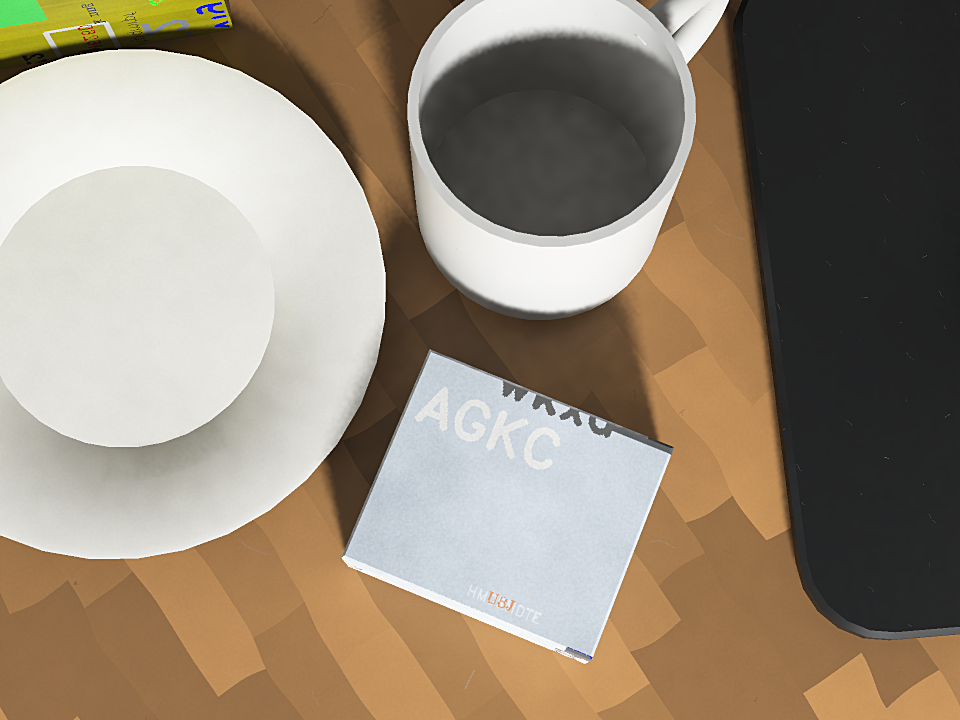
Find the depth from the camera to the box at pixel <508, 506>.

Roughly 49.7 centimetres.

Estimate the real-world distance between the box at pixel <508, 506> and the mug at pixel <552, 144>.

Roughly 12.3 centimetres.

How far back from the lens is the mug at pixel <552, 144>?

Roughly 54.7 centimetres.

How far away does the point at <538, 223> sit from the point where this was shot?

Roughly 54.1 centimetres.

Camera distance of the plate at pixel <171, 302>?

Roughly 53.5 centimetres.

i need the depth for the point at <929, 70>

Roughly 54.7 centimetres.

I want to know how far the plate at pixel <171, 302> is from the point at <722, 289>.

Roughly 17.4 centimetres.

